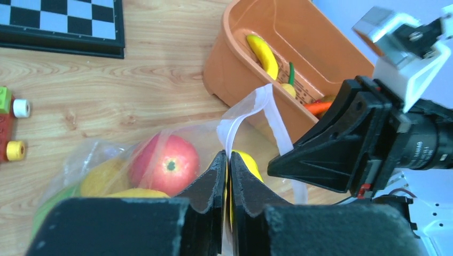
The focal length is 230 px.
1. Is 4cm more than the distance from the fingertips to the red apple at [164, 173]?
no
